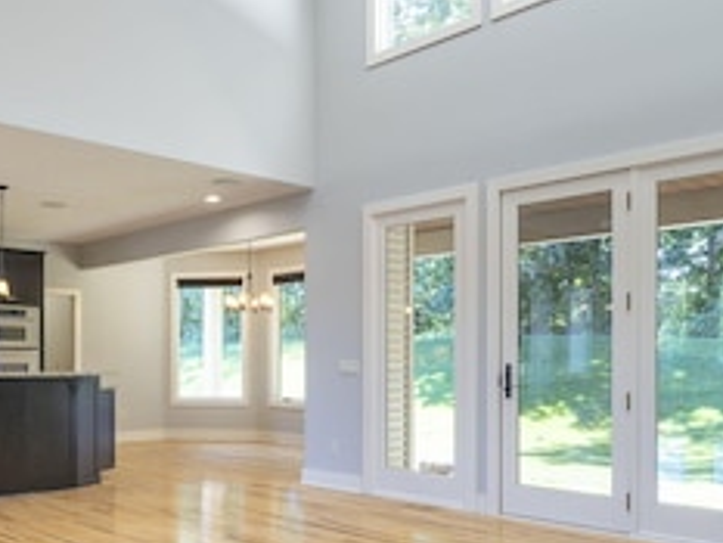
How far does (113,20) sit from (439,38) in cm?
245

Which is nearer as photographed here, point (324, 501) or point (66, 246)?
point (324, 501)

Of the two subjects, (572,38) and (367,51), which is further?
(367,51)

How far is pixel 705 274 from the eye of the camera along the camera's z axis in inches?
203

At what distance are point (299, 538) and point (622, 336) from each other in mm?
2370

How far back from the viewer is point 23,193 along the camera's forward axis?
707 cm

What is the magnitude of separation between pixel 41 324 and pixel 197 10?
460 centimetres

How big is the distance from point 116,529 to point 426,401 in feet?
8.84

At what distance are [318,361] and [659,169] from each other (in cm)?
298

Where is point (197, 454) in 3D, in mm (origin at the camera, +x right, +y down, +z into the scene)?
(-2114, 2324, 9396)

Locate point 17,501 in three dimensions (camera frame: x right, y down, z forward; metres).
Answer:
(-2.78, 1.84, 5.63)

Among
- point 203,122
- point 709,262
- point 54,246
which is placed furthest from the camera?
point 54,246

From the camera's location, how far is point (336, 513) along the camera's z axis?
554 cm

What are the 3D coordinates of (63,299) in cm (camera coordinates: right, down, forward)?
(-414, 37, 1015)

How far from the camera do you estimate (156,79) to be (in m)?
5.98

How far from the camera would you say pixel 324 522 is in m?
5.18

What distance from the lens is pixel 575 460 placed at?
17.9ft

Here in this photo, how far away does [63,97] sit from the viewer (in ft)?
17.4

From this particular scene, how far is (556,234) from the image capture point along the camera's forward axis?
5.79 m

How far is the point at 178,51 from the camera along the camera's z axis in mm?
6190

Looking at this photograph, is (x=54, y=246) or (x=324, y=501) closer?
(x=324, y=501)

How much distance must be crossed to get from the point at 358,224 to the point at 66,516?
3396mm

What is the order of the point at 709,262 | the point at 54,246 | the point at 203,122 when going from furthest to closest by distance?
the point at 54,246
the point at 203,122
the point at 709,262
